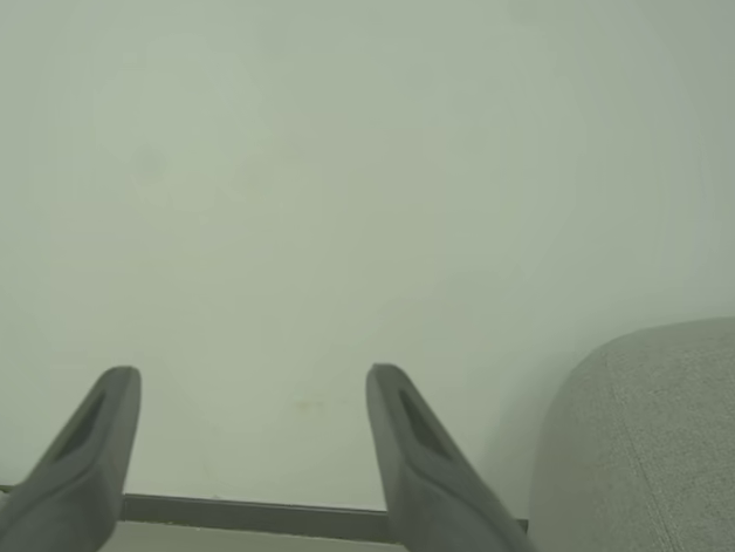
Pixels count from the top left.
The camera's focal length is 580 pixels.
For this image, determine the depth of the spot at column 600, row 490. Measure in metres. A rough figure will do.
0.35
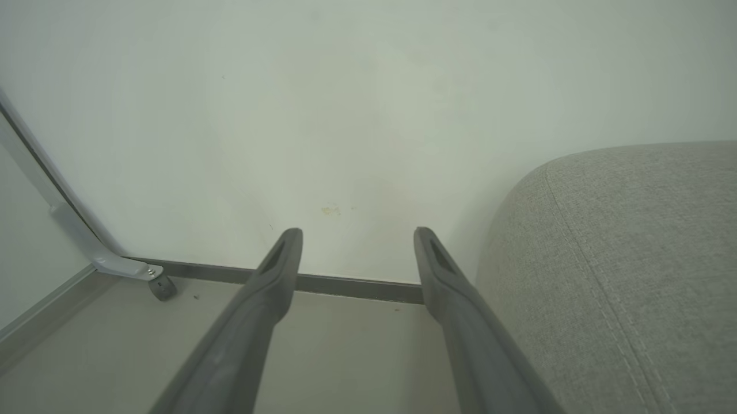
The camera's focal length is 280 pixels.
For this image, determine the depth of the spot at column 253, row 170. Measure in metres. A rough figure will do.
0.44
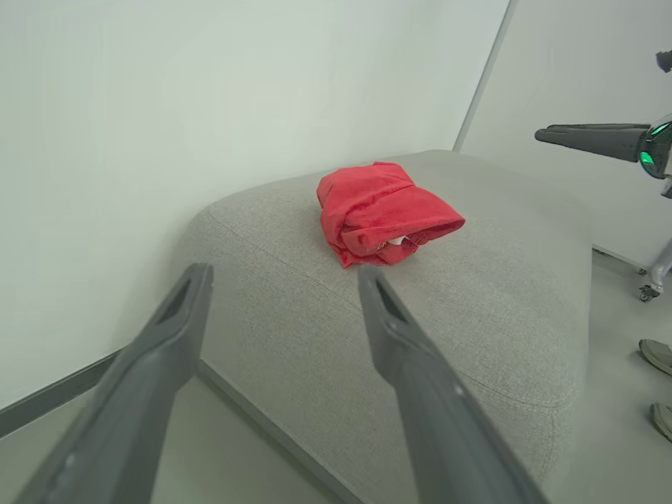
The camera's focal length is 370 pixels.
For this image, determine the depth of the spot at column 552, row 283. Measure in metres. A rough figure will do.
0.53
